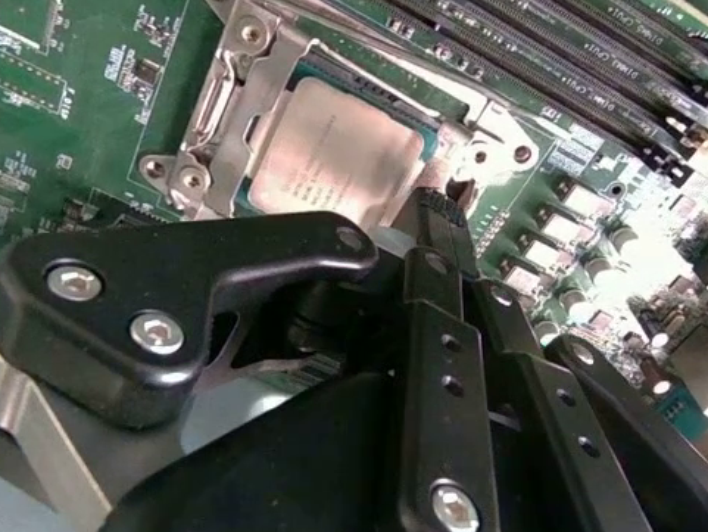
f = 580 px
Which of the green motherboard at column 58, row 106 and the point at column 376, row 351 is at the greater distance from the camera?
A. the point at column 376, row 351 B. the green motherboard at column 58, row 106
B
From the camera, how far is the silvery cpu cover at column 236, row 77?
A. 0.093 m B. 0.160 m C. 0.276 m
B
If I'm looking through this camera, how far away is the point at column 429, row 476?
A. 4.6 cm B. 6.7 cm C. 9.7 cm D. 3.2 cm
B
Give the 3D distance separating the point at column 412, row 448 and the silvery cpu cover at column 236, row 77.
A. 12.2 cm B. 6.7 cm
A
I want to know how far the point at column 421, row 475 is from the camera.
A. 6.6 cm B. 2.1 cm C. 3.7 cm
A
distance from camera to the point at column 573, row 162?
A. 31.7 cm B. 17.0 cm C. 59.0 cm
B
